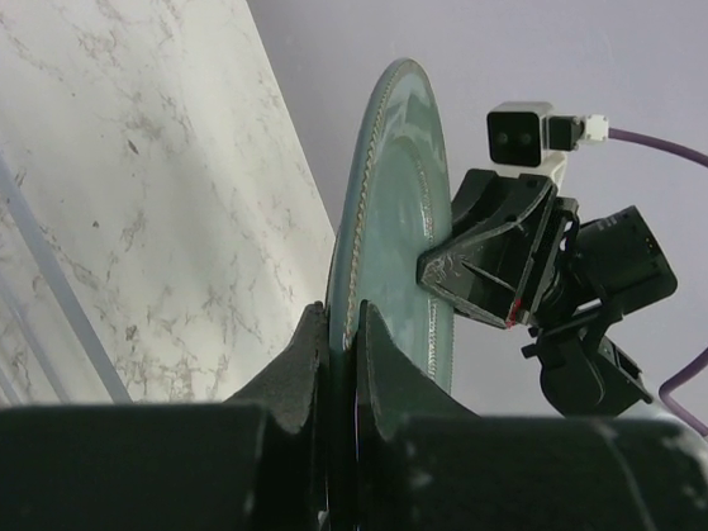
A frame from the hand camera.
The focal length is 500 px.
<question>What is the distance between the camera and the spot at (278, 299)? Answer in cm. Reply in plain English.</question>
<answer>The spot at (278, 299) sits 53 centimetres from the camera.</answer>
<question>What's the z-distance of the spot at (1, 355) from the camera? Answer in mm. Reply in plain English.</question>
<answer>The spot at (1, 355) is at a depth of 281 millimetres.</answer>
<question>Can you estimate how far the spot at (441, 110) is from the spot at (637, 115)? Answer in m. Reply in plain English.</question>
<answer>The segment joining the spot at (637, 115) and the spot at (441, 110) has a length of 0.23 metres.</answer>
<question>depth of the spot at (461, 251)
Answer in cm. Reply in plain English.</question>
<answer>The camera is separated from the spot at (461, 251) by 28 centimetres.</answer>
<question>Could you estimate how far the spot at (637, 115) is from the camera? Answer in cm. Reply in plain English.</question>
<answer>Looking through the camera, the spot at (637, 115) is about 57 centimetres away.</answer>
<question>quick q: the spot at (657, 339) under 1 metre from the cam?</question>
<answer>Yep.</answer>
